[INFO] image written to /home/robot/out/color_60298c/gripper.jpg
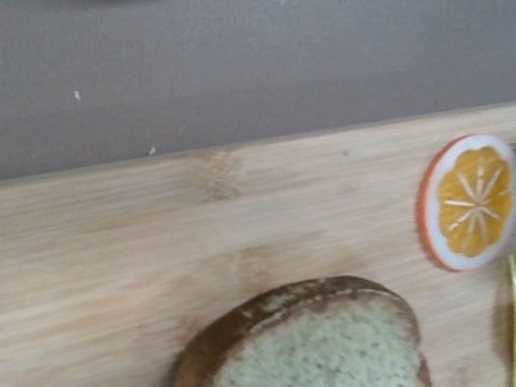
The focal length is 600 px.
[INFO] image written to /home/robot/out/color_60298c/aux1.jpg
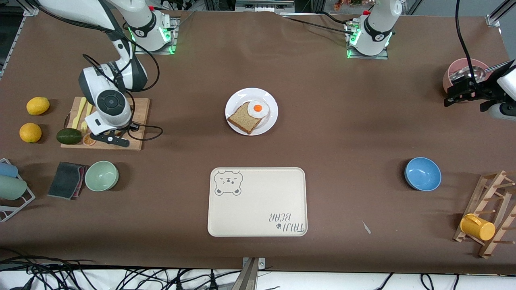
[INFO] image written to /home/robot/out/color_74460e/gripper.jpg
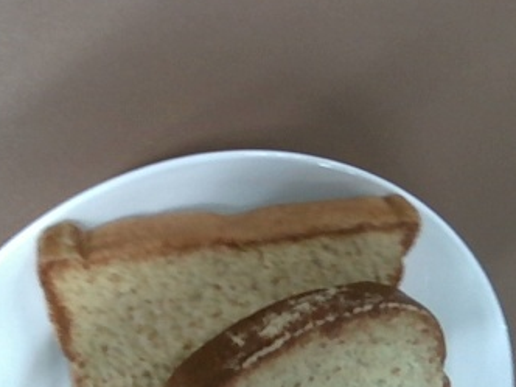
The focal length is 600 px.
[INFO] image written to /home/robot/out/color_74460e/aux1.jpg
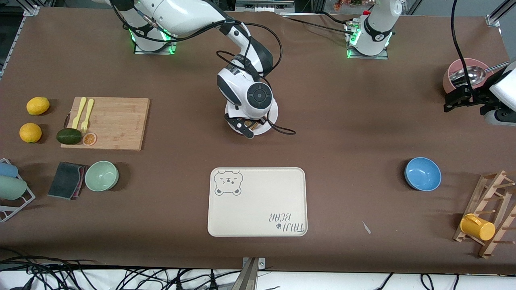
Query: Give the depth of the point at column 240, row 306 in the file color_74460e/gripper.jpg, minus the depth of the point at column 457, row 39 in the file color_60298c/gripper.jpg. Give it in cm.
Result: -9 cm
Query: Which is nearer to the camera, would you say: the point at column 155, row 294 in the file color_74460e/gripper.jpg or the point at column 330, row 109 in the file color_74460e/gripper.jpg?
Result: The point at column 155, row 294 in the file color_74460e/gripper.jpg
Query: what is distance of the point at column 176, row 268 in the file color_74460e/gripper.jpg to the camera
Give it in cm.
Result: 17 cm
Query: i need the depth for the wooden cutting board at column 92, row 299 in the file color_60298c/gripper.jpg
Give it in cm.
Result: 19 cm
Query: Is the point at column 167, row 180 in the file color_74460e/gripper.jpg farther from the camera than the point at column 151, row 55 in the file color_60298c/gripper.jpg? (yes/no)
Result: No
